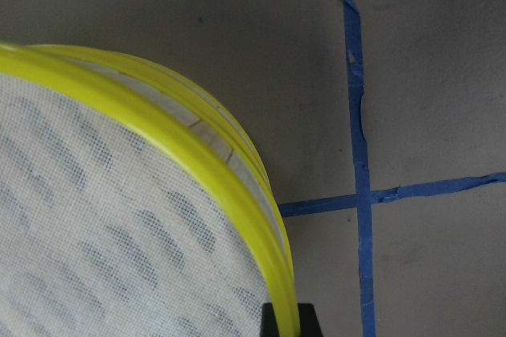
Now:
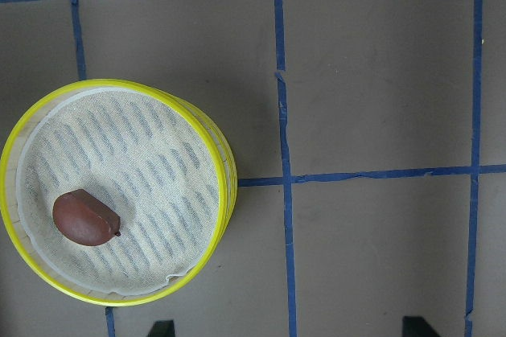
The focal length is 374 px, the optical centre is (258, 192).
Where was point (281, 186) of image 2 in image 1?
[354, 210]
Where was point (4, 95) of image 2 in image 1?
out of view
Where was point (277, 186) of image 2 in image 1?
[346, 211]
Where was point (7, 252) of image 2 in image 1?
out of view
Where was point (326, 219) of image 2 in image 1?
[431, 258]
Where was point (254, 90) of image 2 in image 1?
[297, 32]
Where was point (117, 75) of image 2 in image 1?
[11, 21]
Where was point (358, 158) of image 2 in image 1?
[493, 150]
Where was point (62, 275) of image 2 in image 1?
out of view
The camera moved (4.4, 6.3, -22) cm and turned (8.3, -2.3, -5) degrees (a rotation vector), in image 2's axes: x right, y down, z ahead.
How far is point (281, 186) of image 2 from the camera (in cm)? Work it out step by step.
Same point in image 1: (354, 210)
Lens distortion: small
Without the rotation = (354, 210) rotated by (-8.3, 2.3, 5) degrees = (368, 275)
Disparity in y = 275 − 186 = 89 px
Pixels from centre = 275 − 192 = 83 px
Depth = (focal length × move down − pixels from centre × move ahead) ÷ disparity = (374 × 6.3 − 83 × (-22)) ÷ 89 = (2356.2 − (-1826)) ÷ 89 = 4182.2 ÷ 89 = 47.0 cm
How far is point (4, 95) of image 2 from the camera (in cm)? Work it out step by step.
Same point in image 1: out of view, so can't triangulate
Estimated depth ≈ 45.8 cm
